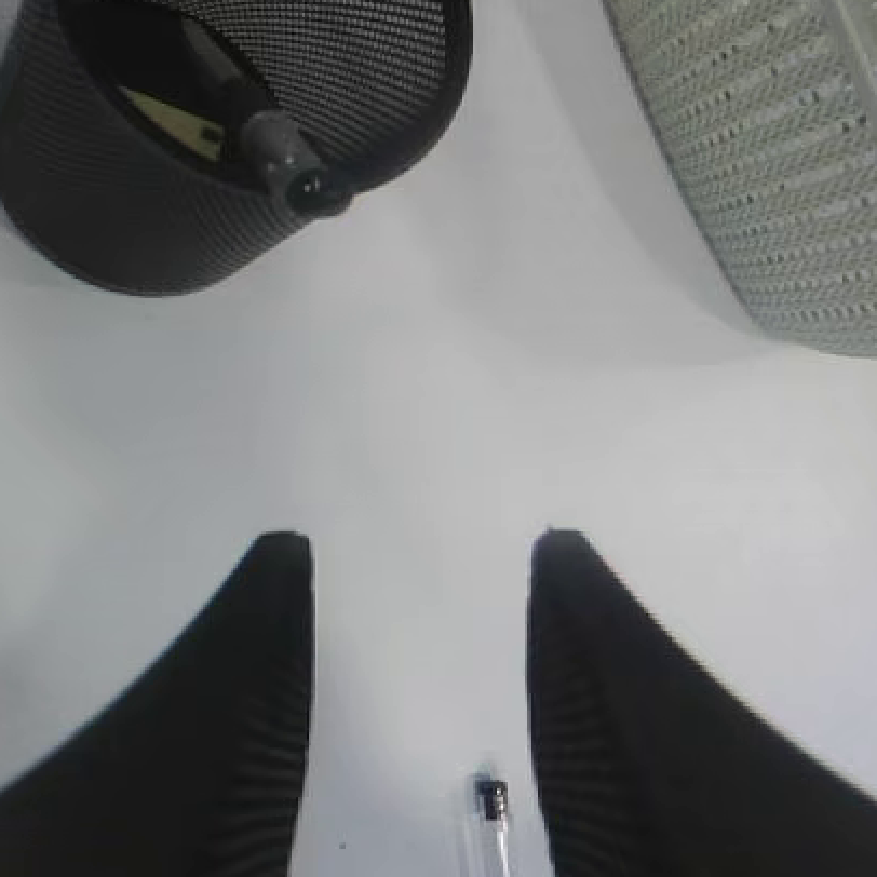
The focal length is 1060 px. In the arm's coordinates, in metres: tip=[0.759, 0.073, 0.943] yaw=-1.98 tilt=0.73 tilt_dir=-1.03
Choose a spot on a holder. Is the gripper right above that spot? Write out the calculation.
Holder: at (240, 57)
Going straight down, the gripper lands at: (112, 574)
Gap right in the image ≈ 0.016 m
Gap up in the image ≈ 0.128 m
Image right, in the arm's axes = (cos(yaw), sin(yaw)) = (cos(-1.98), sin(-1.98)) = (-0.398, -0.917)
Image up, in the arm's axes = (-sin(yaw), cos(yaw)) = (0.917, -0.398)
Move = gap right × image right + gap up × image up = 0.016 × (-0.398, -0.917) + 0.128 × (0.917, -0.398) = (0.111, -0.066) m
Target = tip + move = (0.759, 0.073) + (0.111, -0.066) = (0.870, 0.007) m
Distance to move = √(0.111² + (-0.066)²) = 0.129 m
Lined up (within 0.02 m)? 0.129 ≥ 0.02, so no
